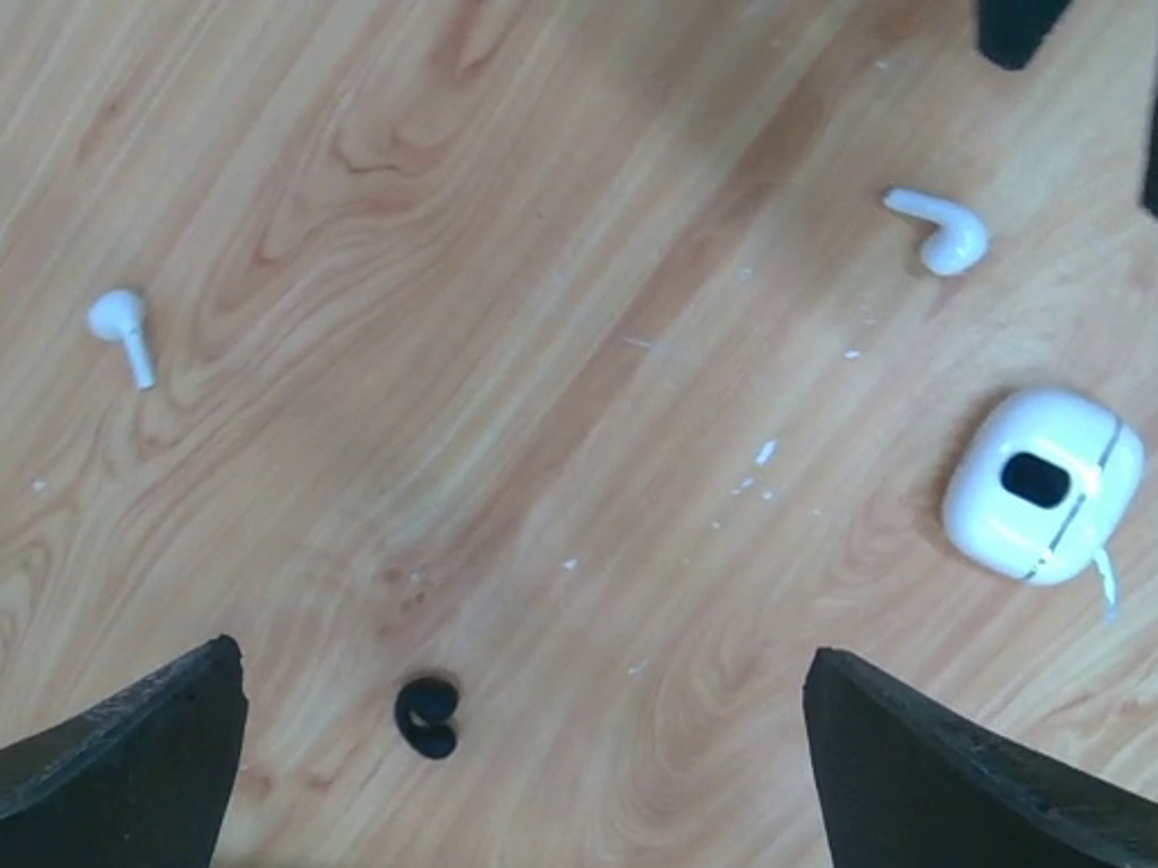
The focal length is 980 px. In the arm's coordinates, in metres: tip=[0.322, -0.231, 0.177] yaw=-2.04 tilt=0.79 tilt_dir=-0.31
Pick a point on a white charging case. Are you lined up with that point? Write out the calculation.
White charging case: pixel (1048, 477)
Where the gripper would land if it went straight down: (608, 550)
Gap right in the image ≈ 0.123 m
Gap up in the image ≈ 0.027 m
Image right, in the arm's axes = (cos(yaw), sin(yaw)) = (cos(-2.04), sin(-2.04)) = (-0.452, -0.892)
Image up, in the arm's axes = (-sin(yaw), cos(yaw)) = (0.892, -0.452)
Move = gap right · image right + gap up · image up = 0.123 · (-0.452, -0.892) + 0.027 · (0.892, -0.452) = (-0.032, -0.122) m
New position = tip + move = (0.322, -0.231) + (-0.032, -0.122) = (0.290, -0.353) m
Distance to move = √((-0.032)² + (-0.122)²) = 0.126 m
Lined up (within 0.02 m)? 0.126 ≥ 0.02, so no
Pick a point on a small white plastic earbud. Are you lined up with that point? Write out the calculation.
Small white plastic earbud: pixel (952, 250)
Where the gripper would land if it went straight down: (608, 550)
Gap right in the image ≈ 0.097 m
Gap up in the image ≈ 0.090 m
Image right, in the arm's axes = (cos(yaw), sin(yaw)) = (cos(-2.04), sin(-2.04)) = (-0.452, -0.892)
Image up, in the arm's axes = (-sin(yaw), cos(yaw)) = (0.892, -0.452)
Move = gap right · image right + gap up · image up = 0.097 · (-0.452, -0.892) + 0.090 · (0.892, -0.452) = (0.036, -0.127) m
New position = tip + move = (0.322, -0.231) + (0.036, -0.127) = (0.358, -0.358) m
Distance to move = √(0.036² + (-0.127)²) = 0.132 m
Lined up (within 0.02 m)? 0.132 ≥ 0.02, so no
